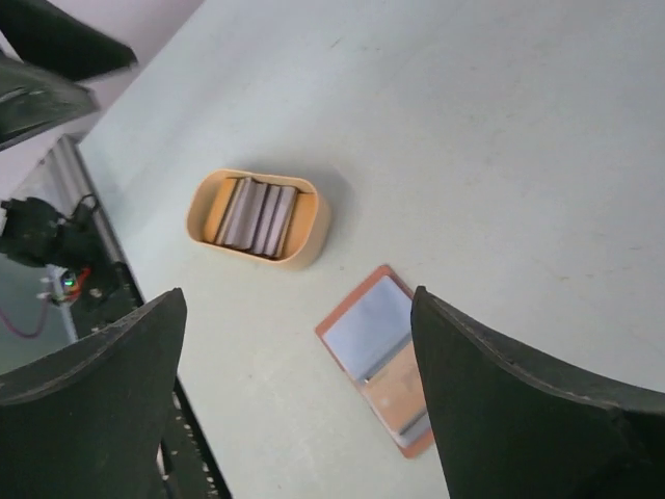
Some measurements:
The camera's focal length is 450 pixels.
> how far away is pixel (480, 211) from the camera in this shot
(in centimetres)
Roughly 45.4 cm from the viewpoint.
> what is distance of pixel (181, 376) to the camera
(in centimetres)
54.8 cm.
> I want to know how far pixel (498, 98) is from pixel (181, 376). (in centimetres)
Best guess: 48.7 cm.
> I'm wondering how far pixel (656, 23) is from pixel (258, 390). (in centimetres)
Best guess: 53.8 cm.
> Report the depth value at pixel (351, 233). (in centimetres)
It's about 50.8 cm away.
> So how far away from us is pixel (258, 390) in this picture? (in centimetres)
Somewhere near 49.7 cm.
